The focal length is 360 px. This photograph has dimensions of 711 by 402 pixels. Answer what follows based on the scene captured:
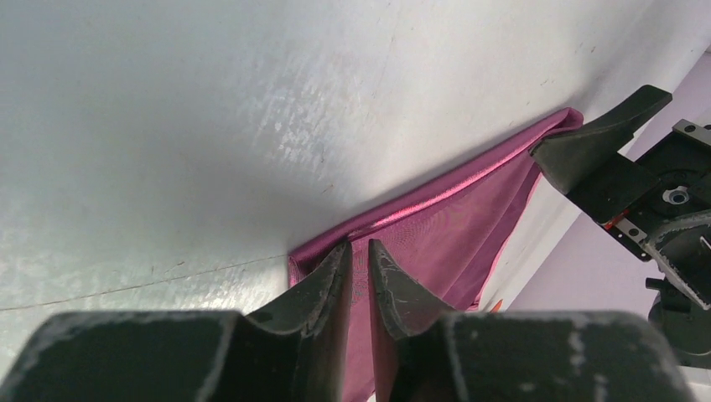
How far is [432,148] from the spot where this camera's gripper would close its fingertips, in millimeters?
54

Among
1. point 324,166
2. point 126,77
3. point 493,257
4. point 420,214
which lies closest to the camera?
point 126,77

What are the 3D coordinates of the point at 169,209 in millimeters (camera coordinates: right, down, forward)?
(-45, 2, 86)

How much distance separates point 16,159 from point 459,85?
13.4cm

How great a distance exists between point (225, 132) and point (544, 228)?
0.514 meters

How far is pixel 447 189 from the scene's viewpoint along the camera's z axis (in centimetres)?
17.7

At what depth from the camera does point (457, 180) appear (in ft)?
0.592

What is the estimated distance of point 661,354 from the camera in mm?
32

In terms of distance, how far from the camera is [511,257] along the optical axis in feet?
1.492

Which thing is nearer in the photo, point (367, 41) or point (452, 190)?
point (367, 41)

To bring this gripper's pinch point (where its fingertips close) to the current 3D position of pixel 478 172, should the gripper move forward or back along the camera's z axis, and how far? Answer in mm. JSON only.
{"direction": "forward", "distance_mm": 41}

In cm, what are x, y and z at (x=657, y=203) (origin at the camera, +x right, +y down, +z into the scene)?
(22.1, 0.0, 26.3)

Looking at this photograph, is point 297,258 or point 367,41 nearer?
point 367,41

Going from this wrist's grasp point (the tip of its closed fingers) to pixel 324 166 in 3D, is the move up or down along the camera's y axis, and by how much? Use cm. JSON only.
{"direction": "up", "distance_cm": 2.9}

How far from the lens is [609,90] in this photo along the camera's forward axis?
31.2cm

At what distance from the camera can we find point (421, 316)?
0.071 m

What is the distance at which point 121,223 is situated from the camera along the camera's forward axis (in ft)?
0.263

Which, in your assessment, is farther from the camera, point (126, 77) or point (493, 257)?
point (493, 257)

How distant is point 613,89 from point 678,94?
1.702ft

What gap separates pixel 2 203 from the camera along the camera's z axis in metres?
0.063

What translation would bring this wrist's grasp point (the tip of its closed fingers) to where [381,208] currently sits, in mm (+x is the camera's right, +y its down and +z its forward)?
(12, -15, 3)

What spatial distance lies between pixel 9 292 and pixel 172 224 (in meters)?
0.032

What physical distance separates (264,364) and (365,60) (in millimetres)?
85

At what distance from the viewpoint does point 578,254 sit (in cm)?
75.5

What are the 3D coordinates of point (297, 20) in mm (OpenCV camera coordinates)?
(-14, -41, 81)

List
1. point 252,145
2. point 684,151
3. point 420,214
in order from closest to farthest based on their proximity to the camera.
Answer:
point 252,145 < point 420,214 < point 684,151

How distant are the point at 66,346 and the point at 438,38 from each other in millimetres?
121
